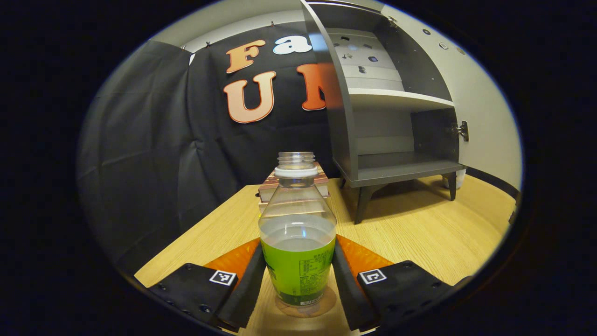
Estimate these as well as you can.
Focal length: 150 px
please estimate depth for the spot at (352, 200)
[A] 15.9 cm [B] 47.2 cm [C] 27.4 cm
B
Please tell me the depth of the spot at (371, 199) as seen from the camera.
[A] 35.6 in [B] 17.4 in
B
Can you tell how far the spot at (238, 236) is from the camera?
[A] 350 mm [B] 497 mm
A
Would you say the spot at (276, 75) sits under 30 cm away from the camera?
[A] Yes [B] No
B
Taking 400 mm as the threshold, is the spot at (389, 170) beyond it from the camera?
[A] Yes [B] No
B
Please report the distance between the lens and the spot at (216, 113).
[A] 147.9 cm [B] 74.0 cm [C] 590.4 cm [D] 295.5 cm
B
